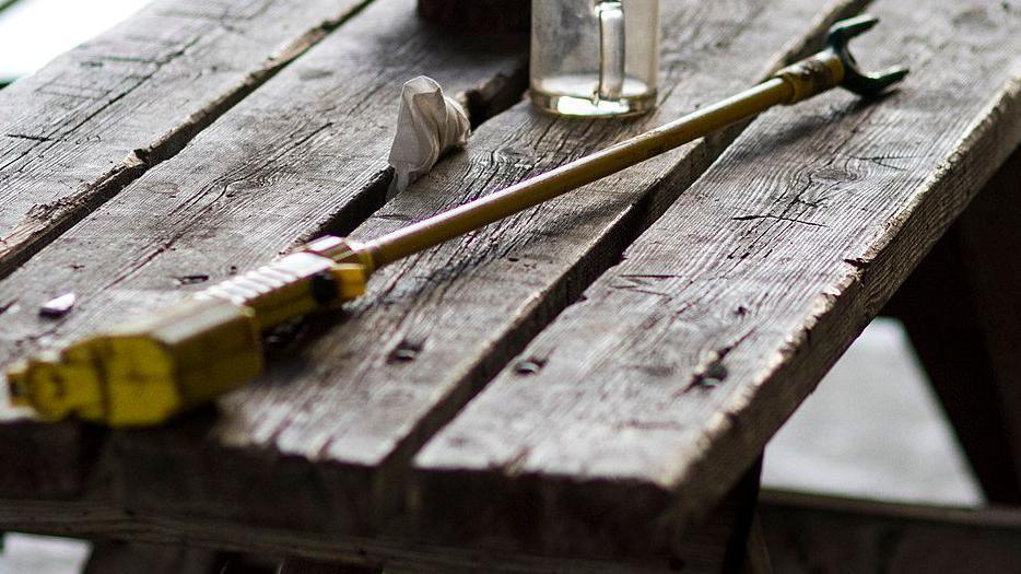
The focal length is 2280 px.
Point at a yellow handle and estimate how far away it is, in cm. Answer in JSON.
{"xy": [182, 346], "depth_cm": 133.4}
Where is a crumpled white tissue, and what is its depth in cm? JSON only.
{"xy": [424, 131], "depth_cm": 176.4}
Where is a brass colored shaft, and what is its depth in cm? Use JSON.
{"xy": [578, 173], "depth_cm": 169.9}
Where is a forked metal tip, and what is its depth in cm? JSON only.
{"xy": [852, 65], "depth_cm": 196.9}
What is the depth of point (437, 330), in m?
1.476
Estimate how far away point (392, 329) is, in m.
1.478
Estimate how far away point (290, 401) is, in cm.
138.5
